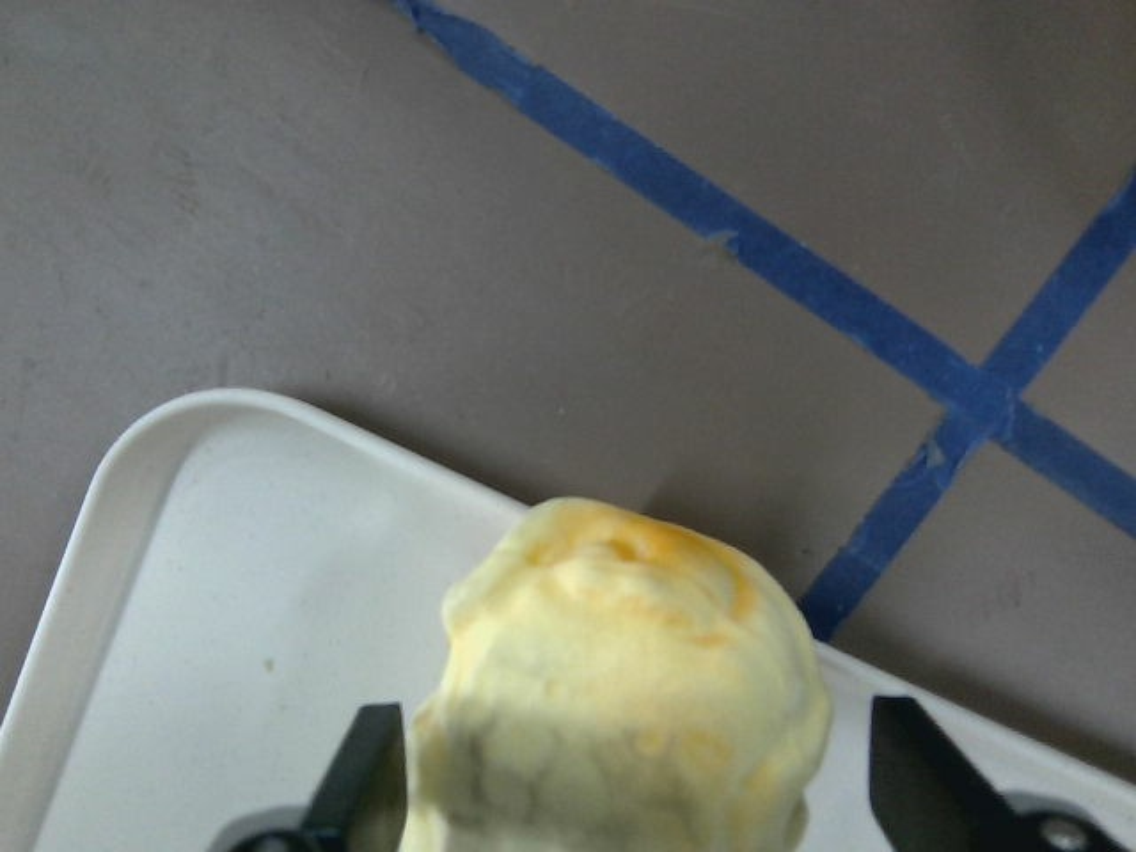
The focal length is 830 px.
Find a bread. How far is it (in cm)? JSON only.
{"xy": [629, 702], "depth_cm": 12.5}
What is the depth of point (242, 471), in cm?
17.6
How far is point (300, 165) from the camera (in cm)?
17.4
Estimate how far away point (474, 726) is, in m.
0.130
